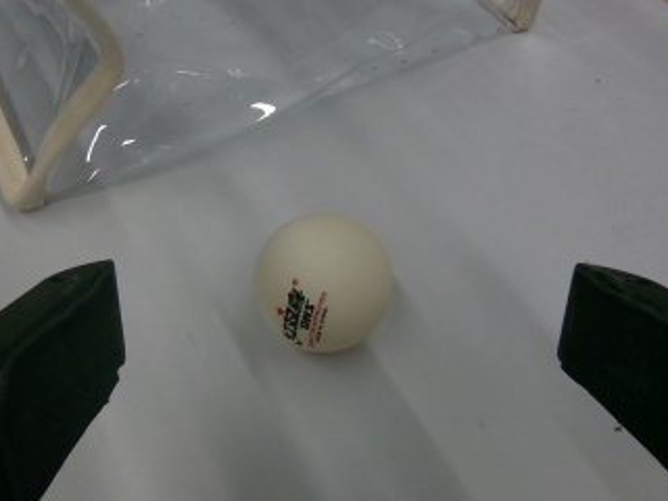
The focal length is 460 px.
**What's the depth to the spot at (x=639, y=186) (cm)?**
18.9 cm

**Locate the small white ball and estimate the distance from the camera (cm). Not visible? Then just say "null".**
(x=324, y=282), 11.4 cm

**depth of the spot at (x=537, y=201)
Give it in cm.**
18.0 cm

